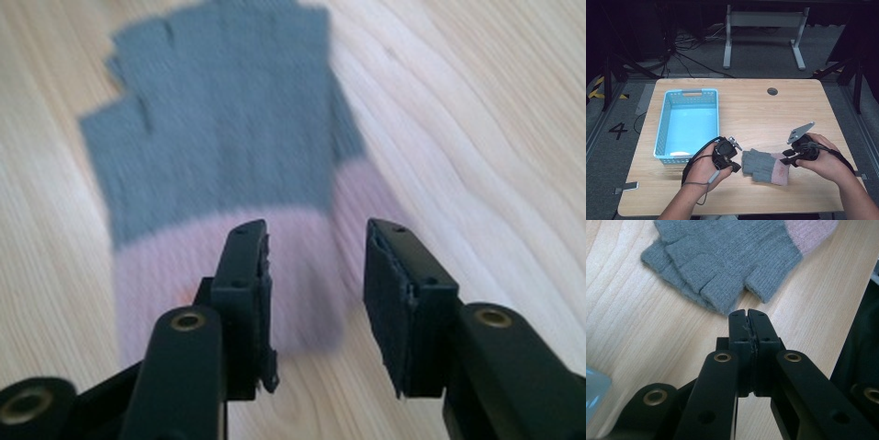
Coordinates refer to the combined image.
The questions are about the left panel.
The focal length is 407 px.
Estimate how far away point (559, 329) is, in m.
0.16
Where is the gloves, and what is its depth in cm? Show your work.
Position in the image: (234, 120)
Edges: (106, 204), (365, 157)
Apparent size = √((365 − 106)² + (204 − 157)²) = 263 px
Actual size ≈ 11.2 cm
Distance = focal length × actual size ÷ apparent size = 407 × 11.2 ÷ 263 = 17.3 cm
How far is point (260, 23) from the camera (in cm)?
18.9
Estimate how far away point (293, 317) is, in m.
0.16
